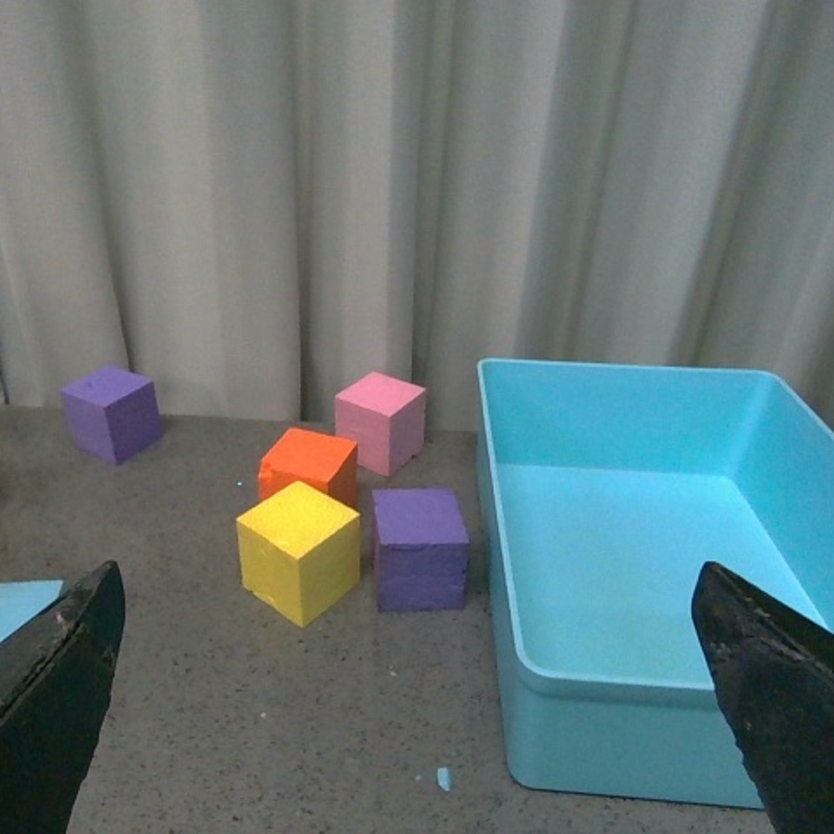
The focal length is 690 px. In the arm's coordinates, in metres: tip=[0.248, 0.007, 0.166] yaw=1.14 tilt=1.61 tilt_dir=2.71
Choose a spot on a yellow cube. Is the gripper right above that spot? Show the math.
Yellow cube: at (299, 537)
Where the gripper would land: below the image
Error right in the image ≈ -0.040 m
Error up in the image ≈ 0.278 m
Image right, in the arm's axes = (cos(yaw), sin(yaw)) = (cos(1.14), sin(1.14)) = (0.418, 0.909)
Image up, in the arm's axes = (-sin(yaw), cos(yaw)) = (-0.909, 0.418)
Move = error right · image right + error up · image up = -0.040 · (0.418, 0.909) + 0.278 · (-0.909, 0.418) = (-0.269, 0.080) m
Goal = tip + move = (0.248, 0.007) + (-0.269, 0.080) = (-0.021, 0.087) m
Length of the move = √((-0.269)² + 0.080²) = 0.281 m
Lined up (within 0.02 m)? 0.281 ≥ 0.02, so no
